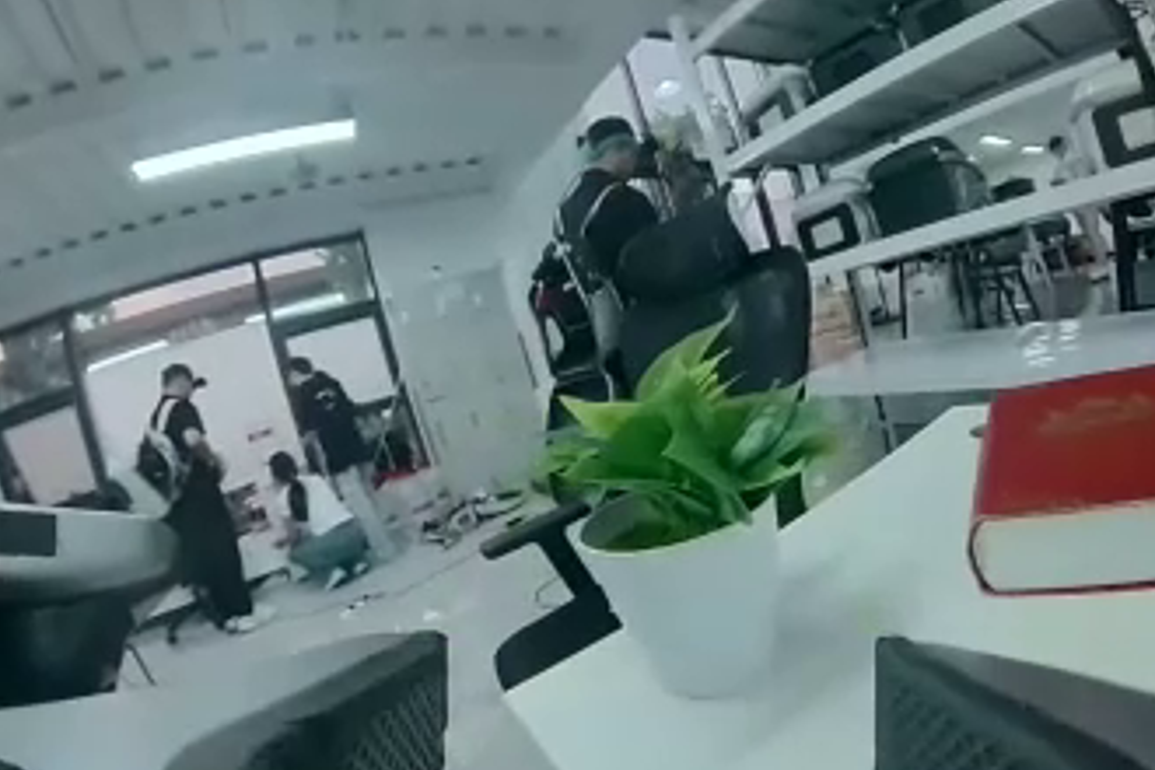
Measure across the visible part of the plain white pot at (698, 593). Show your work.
Actual size ≈ 8.6 cm
Edges: (613, 610), (777, 597)
Size in pixels = √((777 - 613)² + (610 - 597)²) = 165 px
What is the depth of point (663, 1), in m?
2.791
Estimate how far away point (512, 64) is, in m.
2.973
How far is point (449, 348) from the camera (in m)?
4.310
